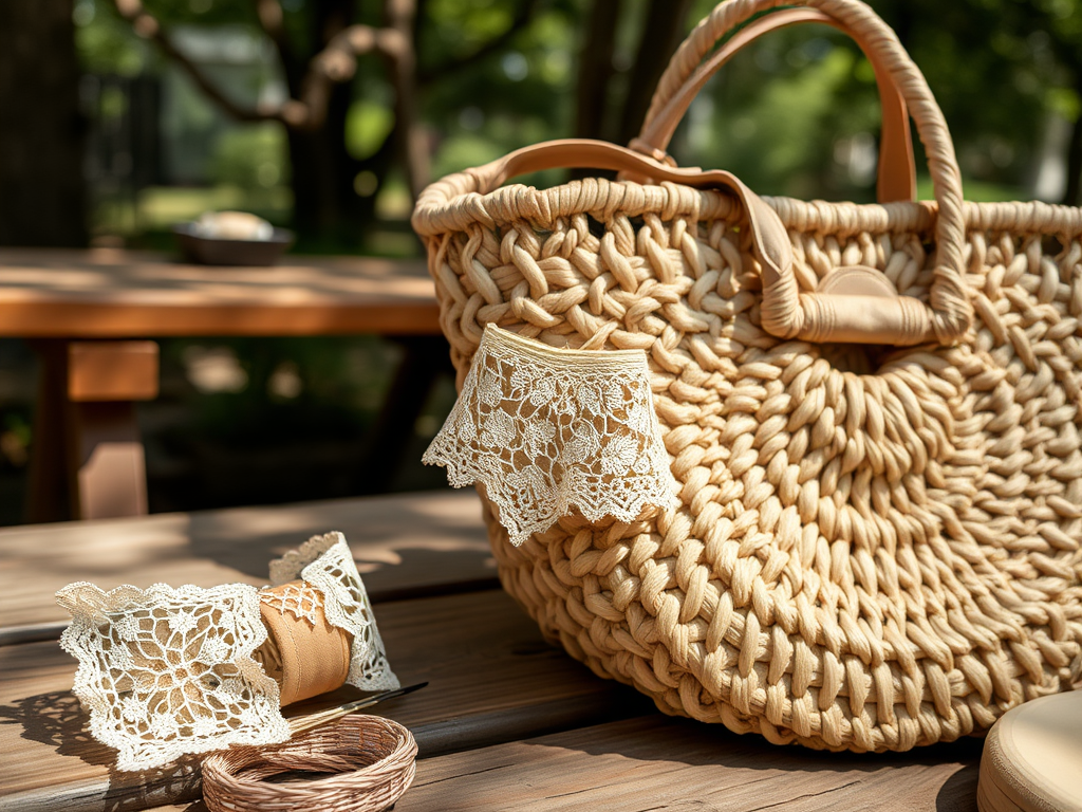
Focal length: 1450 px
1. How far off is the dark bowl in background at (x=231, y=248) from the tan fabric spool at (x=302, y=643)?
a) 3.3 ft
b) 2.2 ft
a) 3.3 ft
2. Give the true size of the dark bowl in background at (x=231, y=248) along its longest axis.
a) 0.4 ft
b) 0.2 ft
a) 0.4 ft
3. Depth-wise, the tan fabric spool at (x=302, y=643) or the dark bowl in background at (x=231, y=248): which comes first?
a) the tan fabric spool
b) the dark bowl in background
a) the tan fabric spool
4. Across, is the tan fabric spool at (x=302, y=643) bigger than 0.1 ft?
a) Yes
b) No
a) Yes
